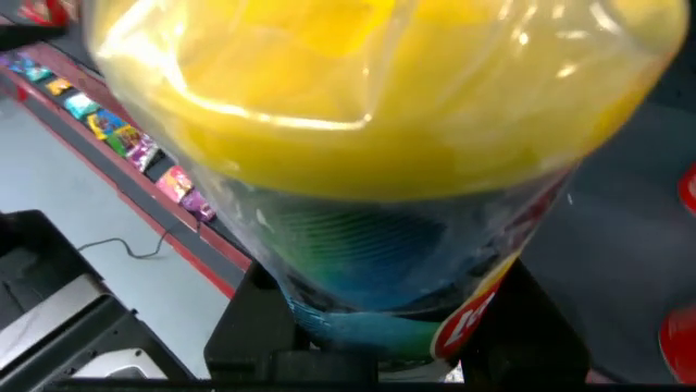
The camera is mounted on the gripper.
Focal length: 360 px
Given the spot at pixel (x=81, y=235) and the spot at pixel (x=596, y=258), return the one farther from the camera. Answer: I think the spot at pixel (x=81, y=235).
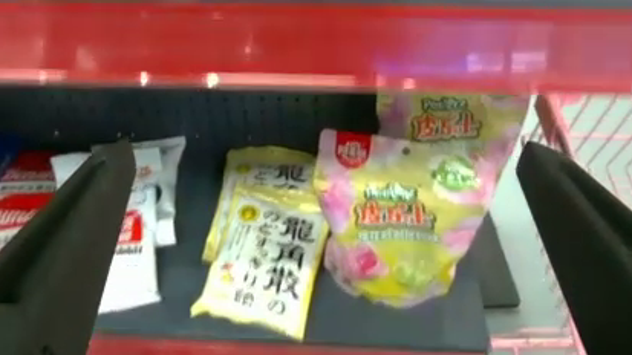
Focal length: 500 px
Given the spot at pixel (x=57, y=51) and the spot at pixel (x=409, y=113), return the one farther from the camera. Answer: I think the spot at pixel (x=409, y=113).
